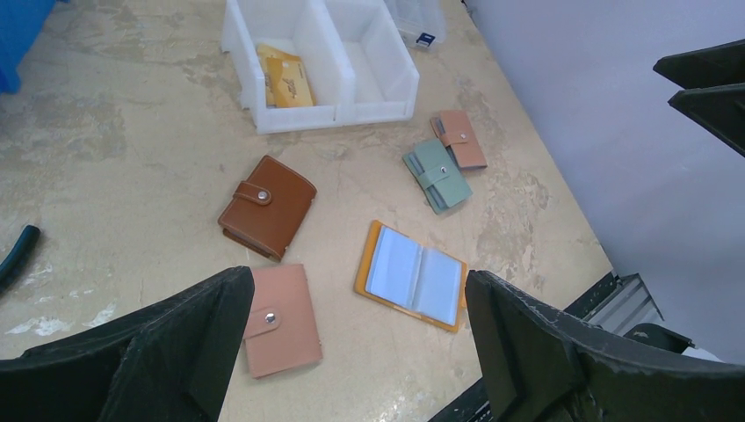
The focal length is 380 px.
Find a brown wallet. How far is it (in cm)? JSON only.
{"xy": [259, 220], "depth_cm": 42.3}
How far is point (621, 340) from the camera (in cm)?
8.0
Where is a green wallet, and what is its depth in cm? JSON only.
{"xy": [433, 167], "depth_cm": 56.7}
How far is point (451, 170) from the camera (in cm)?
58.3
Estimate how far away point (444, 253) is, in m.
0.54
